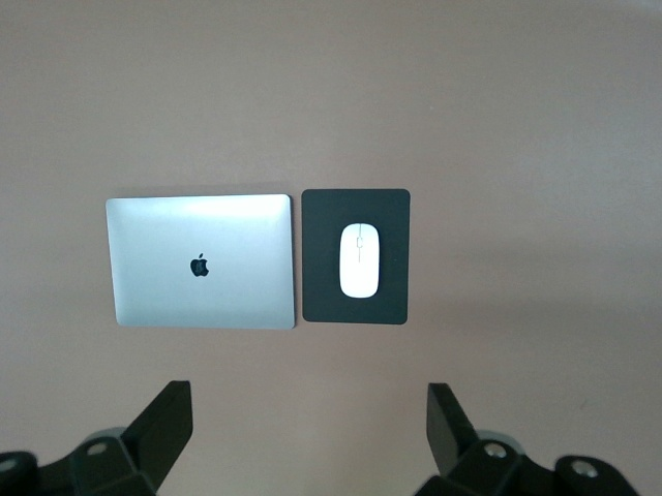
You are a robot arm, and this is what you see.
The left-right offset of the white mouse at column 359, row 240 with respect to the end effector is 1.8 inches right.
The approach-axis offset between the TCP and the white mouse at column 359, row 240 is 17.3 inches.
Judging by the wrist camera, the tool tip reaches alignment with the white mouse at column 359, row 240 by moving up.
